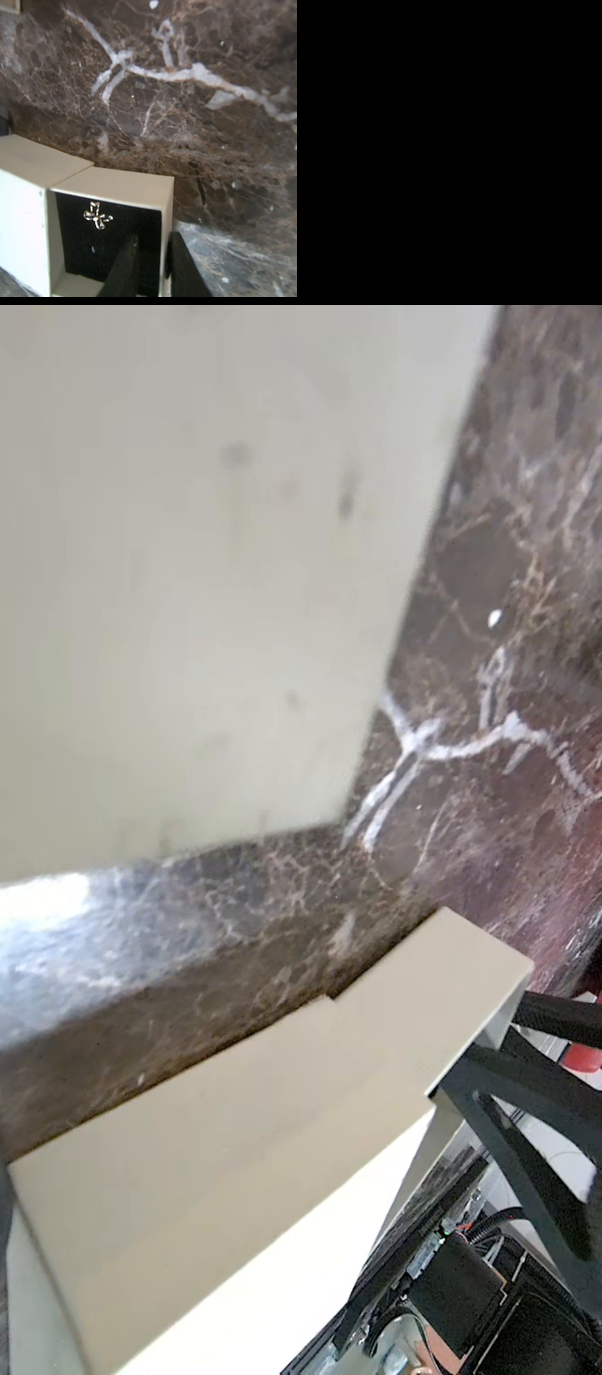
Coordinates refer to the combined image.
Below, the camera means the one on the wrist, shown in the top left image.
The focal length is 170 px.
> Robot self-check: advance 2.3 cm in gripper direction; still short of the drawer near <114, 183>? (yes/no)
No
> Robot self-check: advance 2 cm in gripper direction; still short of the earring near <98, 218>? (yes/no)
No
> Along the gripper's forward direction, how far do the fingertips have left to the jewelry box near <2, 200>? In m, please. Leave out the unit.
0.011
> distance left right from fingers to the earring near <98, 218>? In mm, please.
left 34
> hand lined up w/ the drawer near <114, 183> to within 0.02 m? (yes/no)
No
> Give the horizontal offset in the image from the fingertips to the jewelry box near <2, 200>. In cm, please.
left 9.0
